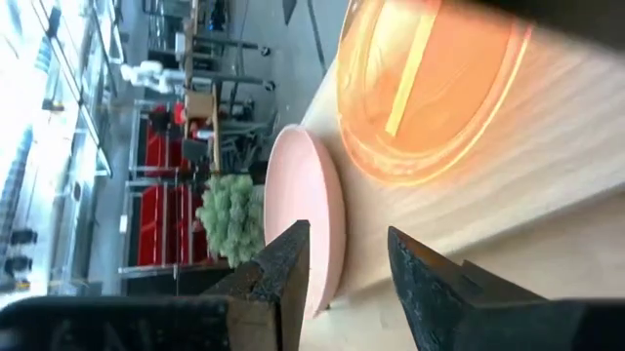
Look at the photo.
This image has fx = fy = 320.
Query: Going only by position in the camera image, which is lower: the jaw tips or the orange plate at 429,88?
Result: the jaw tips
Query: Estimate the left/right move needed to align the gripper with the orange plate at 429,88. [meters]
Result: right by 0.057 meters
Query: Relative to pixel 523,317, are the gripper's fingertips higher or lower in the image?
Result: higher
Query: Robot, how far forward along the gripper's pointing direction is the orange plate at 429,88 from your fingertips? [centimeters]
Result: 9.5 centimeters
